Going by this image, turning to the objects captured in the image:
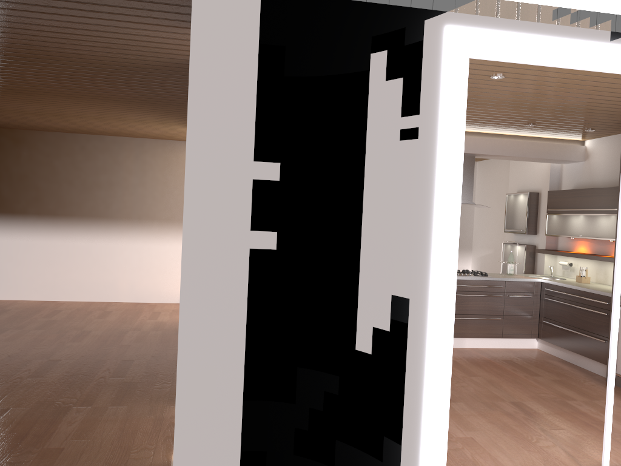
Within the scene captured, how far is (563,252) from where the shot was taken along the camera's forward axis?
6832mm

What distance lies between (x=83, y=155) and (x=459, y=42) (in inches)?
285

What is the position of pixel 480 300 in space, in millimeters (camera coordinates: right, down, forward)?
(2100, 838, 6662)

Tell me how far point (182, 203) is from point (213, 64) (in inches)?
254

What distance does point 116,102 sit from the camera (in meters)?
5.92

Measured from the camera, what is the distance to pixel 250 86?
2.76 m

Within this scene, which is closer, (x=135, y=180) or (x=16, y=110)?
(x=16, y=110)

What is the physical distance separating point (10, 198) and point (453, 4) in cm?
786

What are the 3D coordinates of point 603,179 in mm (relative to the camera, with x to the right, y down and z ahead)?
(3581, -649, 6581)

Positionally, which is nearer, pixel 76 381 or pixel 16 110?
pixel 76 381

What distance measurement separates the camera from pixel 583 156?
6.91m

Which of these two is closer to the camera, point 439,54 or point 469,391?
point 439,54

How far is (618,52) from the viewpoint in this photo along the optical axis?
311 centimetres

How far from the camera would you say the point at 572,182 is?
7.14 meters

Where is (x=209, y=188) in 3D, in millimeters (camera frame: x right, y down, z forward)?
(-514, -227, 2740)

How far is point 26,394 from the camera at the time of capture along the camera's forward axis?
14.3 feet

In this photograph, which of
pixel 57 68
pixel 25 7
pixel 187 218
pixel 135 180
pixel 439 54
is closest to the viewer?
pixel 187 218

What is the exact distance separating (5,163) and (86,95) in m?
3.77

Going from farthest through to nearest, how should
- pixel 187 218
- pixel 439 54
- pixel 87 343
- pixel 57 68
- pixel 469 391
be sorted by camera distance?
pixel 87 343 > pixel 469 391 > pixel 57 68 > pixel 439 54 > pixel 187 218

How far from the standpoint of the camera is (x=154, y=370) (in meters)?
5.19

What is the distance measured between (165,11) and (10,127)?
6.35m

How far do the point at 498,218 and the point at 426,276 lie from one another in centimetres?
654

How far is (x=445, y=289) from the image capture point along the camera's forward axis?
300cm
